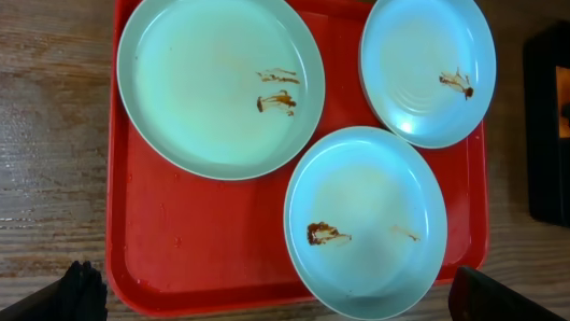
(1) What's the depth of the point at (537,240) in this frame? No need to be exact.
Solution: The depth is 18 in.
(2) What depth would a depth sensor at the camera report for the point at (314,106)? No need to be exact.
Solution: Depth: 13 in.
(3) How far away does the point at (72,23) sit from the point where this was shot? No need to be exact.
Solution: 11 in or so.
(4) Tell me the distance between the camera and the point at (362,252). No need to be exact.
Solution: Around 14 in.
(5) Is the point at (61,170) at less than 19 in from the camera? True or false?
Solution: True.
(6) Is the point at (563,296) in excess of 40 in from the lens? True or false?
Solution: False.
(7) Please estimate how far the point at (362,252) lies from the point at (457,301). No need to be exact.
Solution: It's about 10 in.
